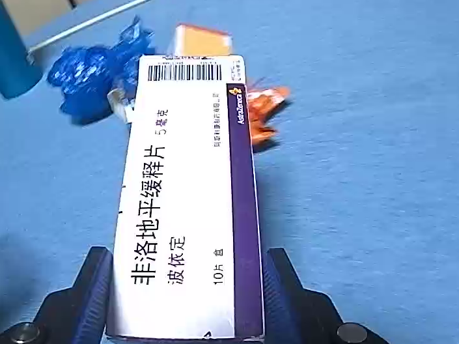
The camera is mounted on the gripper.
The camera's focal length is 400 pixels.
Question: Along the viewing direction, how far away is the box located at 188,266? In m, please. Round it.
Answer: 0.11 m

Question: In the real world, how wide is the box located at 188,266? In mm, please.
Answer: 44 mm

